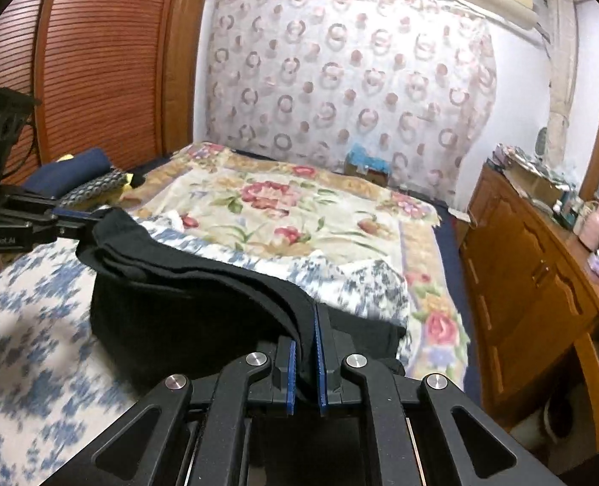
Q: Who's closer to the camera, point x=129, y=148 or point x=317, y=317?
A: point x=317, y=317
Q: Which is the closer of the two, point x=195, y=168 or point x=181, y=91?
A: point x=195, y=168
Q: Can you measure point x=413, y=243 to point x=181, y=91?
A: 208.7 cm
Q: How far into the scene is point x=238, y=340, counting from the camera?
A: 12.4 cm
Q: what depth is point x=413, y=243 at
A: 94.2 cm
